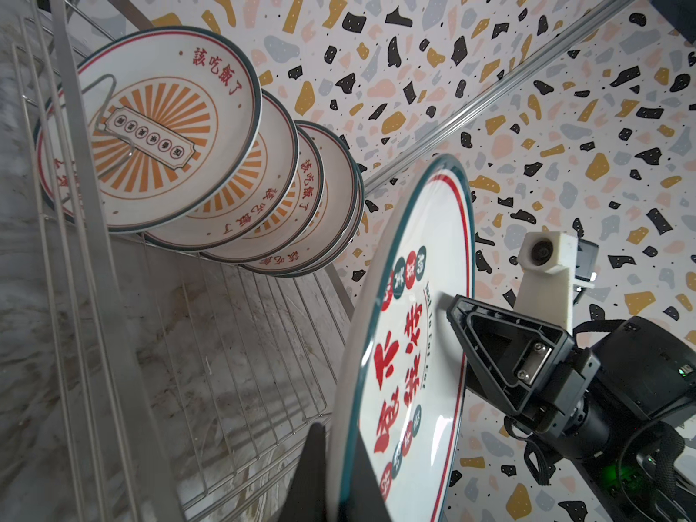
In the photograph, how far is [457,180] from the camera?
15.6 centimetres

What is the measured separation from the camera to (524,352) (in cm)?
21.2

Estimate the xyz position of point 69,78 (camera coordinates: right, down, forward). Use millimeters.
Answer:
(-152, -93, 155)

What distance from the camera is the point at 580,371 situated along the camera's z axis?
20.5cm

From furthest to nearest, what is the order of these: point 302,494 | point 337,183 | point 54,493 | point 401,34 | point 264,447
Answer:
point 401,34
point 337,183
point 264,447
point 54,493
point 302,494

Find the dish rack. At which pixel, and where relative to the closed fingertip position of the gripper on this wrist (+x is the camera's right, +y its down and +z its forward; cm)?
(131, 362), offset (-7.9, -1.8, 1.8)

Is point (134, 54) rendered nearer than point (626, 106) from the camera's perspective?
Yes

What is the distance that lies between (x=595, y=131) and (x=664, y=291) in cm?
36.7

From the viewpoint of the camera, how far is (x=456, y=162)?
0.144m

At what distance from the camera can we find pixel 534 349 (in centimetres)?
21.1

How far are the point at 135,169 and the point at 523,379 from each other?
31.7 cm

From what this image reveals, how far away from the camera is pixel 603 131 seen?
0.743 meters

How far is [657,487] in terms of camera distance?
0.770 feet

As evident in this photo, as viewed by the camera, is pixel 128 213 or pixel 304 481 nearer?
pixel 304 481

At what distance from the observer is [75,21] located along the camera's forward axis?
373 mm

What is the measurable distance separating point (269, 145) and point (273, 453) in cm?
29.2

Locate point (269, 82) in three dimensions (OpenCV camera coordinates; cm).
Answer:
(-14.7, -30.6, 54.8)

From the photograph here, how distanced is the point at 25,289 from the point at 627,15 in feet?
3.885
